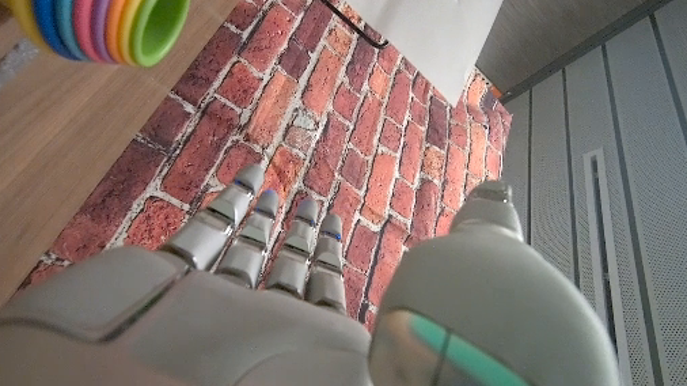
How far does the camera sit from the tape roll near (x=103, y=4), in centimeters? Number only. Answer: 13.2
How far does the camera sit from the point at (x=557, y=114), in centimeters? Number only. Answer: 188.2
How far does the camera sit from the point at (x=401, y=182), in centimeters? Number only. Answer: 72.1
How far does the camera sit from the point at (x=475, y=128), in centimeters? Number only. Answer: 95.3
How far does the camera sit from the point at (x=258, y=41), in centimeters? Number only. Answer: 63.0
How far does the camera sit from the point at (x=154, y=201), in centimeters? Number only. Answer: 43.7
